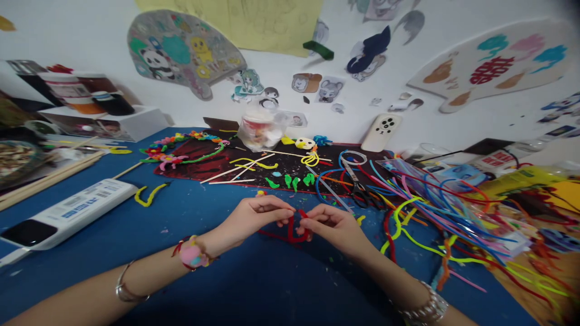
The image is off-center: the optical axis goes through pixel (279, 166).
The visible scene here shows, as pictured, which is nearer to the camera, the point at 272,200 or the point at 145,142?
the point at 272,200

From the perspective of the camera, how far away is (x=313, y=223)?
0.204 m

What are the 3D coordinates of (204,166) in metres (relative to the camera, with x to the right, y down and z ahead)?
(-0.201, -0.001, 0.382)

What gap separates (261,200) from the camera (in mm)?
220

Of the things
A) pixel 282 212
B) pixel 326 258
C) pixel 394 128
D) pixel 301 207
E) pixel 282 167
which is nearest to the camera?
pixel 282 212

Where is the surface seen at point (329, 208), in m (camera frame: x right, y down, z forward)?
(0.078, 0.086, 0.221)

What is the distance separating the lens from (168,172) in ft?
1.171

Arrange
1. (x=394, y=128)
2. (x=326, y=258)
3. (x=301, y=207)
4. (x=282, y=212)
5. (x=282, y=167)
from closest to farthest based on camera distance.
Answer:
(x=282, y=212) → (x=326, y=258) → (x=301, y=207) → (x=282, y=167) → (x=394, y=128)

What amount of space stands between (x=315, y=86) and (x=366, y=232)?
0.518 m

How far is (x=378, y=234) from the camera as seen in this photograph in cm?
29.5

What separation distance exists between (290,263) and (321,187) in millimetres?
214

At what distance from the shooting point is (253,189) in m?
0.344

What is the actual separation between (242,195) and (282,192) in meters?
0.094

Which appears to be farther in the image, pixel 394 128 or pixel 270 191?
pixel 394 128

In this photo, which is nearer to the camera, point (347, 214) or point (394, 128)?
point (347, 214)

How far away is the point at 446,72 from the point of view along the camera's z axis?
0.368 metres

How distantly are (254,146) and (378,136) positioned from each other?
0.433 m

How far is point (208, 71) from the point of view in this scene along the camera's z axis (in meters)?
0.410

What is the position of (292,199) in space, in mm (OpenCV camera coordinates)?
(31, 103, 336)

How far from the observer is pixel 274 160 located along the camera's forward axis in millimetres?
434

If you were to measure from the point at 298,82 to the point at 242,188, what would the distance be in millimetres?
430

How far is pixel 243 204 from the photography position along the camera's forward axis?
21.8 centimetres

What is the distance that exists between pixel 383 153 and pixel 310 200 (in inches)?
15.89
